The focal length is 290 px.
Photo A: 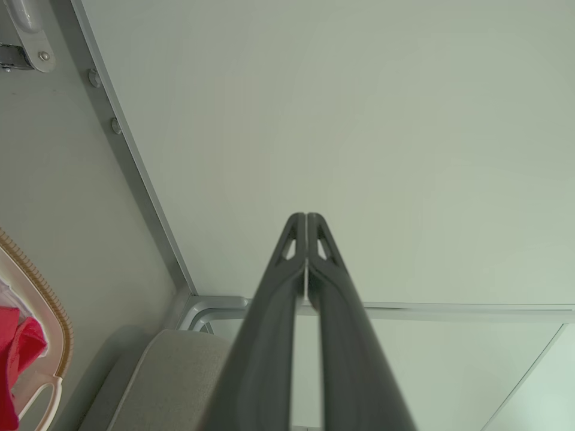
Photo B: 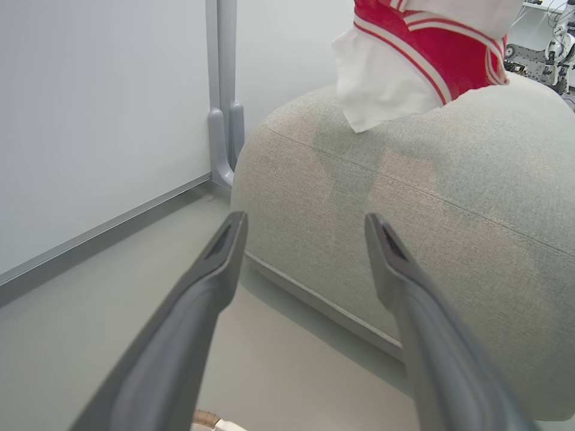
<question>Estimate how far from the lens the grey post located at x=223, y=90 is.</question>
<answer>0.653 m</answer>
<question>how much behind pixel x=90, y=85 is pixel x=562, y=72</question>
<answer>1.723 m</answer>
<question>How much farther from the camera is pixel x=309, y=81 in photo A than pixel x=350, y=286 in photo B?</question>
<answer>0.099 m</answer>
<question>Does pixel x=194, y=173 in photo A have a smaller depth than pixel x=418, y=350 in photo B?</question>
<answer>no</answer>
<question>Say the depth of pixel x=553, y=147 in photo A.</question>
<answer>0.482 m</answer>
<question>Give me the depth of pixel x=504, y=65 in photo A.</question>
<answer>0.425 m</answer>
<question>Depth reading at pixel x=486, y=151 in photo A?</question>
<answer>0.509 m</answer>
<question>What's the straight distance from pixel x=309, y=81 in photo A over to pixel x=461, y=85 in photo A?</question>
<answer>0.247 m</answer>
